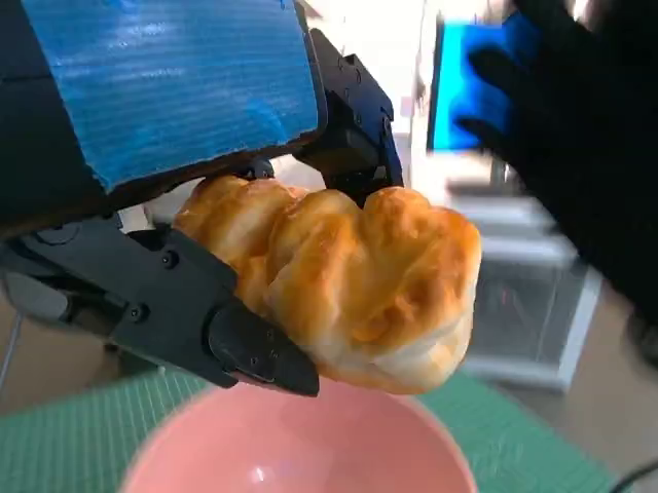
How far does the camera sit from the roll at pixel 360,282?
118 mm

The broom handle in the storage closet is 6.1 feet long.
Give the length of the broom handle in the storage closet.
6.1 feet

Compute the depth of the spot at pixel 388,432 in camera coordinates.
294 mm

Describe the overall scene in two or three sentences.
A black robotic gripper with blue tape on it holds a golden-brown piece of bread above a pink bowl. The bowl sits on a green surface. The background is blurry, with a bright blue patch and pale, frame-like shapes, and a dark shape fills the upper right.

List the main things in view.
Black gripper, blue tape, bread, pink bowl, green surface

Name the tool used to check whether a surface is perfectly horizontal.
A spirit level

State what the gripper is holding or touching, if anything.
The gripper is holding a golden-brown piece of bread.

